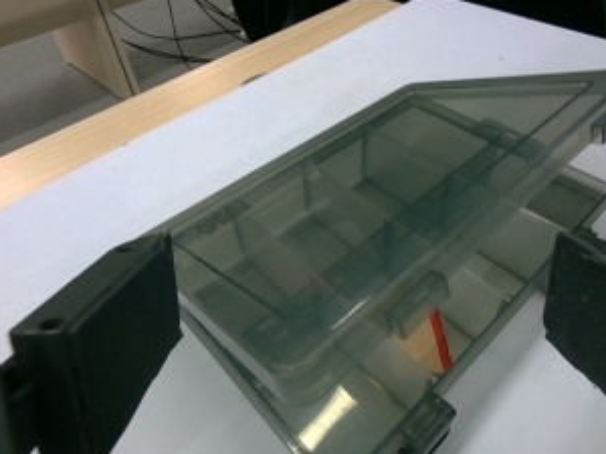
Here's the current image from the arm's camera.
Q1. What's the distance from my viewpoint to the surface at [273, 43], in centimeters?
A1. 49.4 cm

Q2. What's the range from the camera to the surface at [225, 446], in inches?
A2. 7.3 in

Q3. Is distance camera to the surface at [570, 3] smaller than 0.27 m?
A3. No

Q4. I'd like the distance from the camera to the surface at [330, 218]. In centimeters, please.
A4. 23.7 cm

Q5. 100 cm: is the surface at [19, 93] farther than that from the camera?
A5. Yes

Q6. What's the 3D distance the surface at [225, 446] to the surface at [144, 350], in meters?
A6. 0.125 m

